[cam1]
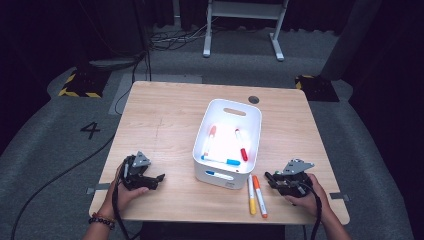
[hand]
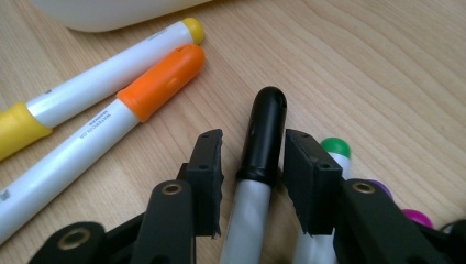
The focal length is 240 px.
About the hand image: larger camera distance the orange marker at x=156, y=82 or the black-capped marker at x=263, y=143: the orange marker
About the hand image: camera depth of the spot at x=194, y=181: 6.7 centimeters
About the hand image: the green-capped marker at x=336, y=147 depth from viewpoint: 9.0 centimeters
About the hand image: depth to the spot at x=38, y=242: 9.7 centimeters
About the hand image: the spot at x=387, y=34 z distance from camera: 14.7 centimeters
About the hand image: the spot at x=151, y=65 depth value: 12.0 centimeters
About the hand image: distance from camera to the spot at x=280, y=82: 13.1 centimeters
